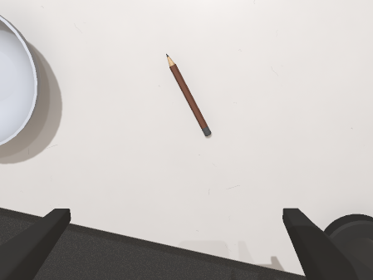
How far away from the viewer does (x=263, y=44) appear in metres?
0.384

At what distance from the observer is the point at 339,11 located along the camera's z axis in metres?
0.368

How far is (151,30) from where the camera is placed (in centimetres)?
39.1

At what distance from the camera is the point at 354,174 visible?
0.415m

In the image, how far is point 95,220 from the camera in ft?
1.509

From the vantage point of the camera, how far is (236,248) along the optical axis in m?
0.454

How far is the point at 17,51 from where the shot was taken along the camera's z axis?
15.88 inches

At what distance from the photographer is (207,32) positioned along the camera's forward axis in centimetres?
38.6

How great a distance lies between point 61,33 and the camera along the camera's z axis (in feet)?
1.313
